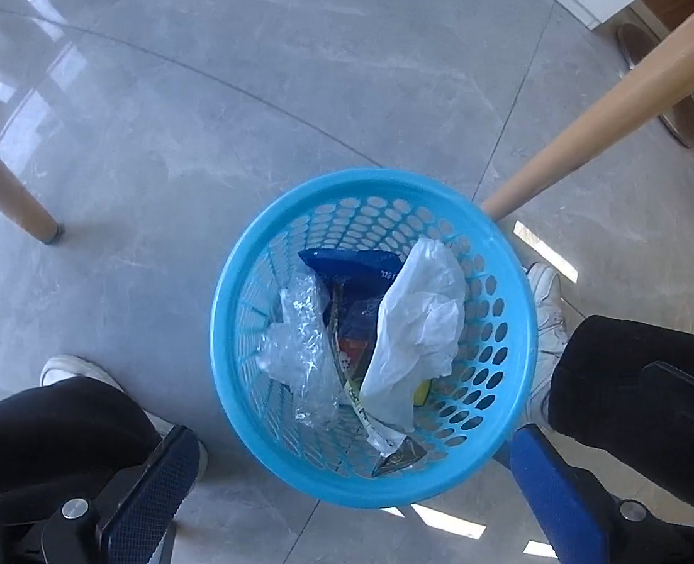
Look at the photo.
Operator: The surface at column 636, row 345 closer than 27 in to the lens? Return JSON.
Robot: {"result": true}
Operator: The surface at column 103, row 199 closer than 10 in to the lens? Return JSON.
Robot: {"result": false}
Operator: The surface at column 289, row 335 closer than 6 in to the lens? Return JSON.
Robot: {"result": false}
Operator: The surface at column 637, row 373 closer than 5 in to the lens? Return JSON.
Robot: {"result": false}
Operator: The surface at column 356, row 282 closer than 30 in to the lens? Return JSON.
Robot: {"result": true}
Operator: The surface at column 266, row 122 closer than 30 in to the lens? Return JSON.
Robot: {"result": true}
